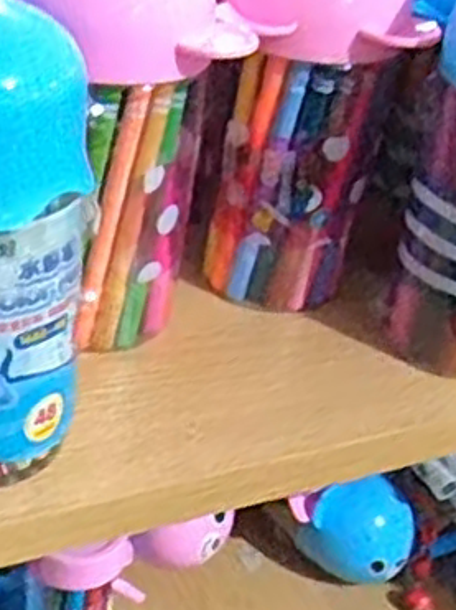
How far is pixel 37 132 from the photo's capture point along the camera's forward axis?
33.5 centimetres

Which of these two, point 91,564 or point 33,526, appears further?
point 91,564

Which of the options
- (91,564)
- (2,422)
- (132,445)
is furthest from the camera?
(91,564)

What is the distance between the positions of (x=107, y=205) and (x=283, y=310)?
13.5 centimetres

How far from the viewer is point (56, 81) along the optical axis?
33.5 cm

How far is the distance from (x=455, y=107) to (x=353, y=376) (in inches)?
5.27

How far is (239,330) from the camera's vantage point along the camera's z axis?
1.684ft

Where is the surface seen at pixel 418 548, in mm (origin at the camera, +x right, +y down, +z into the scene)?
(129, 166, 689)

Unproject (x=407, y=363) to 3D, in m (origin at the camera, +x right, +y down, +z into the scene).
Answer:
(0.089, 0.029, 0.505)

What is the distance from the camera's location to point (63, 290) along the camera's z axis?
1.177ft

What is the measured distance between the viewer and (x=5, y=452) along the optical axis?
0.377 metres

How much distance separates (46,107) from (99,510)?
0.160m

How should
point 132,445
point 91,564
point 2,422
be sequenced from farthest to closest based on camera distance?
1. point 91,564
2. point 132,445
3. point 2,422

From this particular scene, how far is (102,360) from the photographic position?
18.67 inches

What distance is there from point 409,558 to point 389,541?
0.066 ft

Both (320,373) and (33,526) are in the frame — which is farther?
(320,373)

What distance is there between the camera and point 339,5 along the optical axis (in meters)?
0.454

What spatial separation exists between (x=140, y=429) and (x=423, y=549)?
1.073 feet

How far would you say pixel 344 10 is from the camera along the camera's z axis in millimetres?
454

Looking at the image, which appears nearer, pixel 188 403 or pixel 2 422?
pixel 2 422

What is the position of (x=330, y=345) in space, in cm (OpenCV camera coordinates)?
(5.2, 2.1, 51.4)

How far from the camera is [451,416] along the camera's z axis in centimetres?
47.5

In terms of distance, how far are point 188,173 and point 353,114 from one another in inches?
3.37
